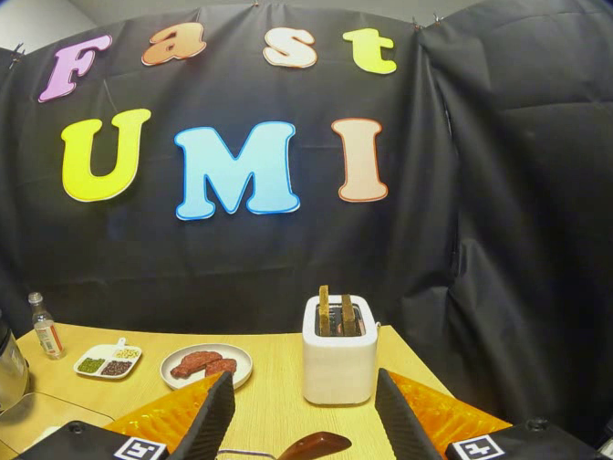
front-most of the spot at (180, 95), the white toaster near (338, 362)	the white toaster near (338, 362)
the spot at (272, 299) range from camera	90.8 cm
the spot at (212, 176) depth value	85.7 cm
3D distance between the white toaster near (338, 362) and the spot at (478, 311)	57.8 cm
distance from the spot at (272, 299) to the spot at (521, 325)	77.7 cm
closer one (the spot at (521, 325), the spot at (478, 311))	the spot at (521, 325)
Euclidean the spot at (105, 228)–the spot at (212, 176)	39.4 cm
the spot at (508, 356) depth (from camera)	61.2 cm
